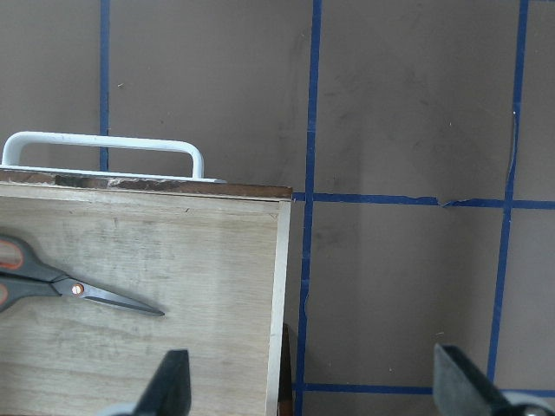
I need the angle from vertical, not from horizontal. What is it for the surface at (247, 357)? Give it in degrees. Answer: 84
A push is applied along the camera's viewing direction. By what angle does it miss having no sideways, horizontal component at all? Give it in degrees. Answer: 6
